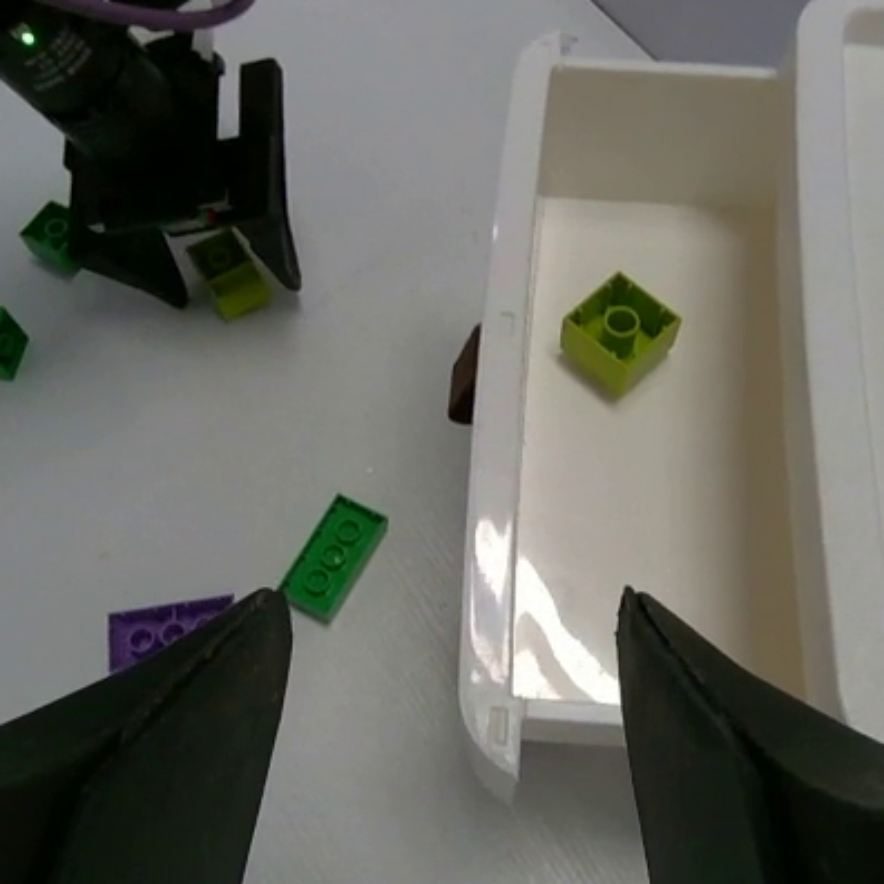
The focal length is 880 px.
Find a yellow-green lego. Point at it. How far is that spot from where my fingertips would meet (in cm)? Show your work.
Where the fingertips would meet: pixel (452, 613), depth ≈ 14.9 cm
Yellow-green lego: pixel (619, 333), depth ≈ 33.8 cm
Forward = object depth - fingertip depth = 33.8 - 14.9 = 18.9 cm
Right of the fingertips ≈ 5.6 cm
Down from the fingertips ≈ -8.7 cm
Straight-line distance = sqrt(forward^2 + right^2 + down^2) = sqrt(18.9^2 + 5.6^2 + (-8.7)^2) = 21.5 cm
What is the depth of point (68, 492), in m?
0.489
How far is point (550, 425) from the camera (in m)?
0.328
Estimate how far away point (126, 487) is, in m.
0.491
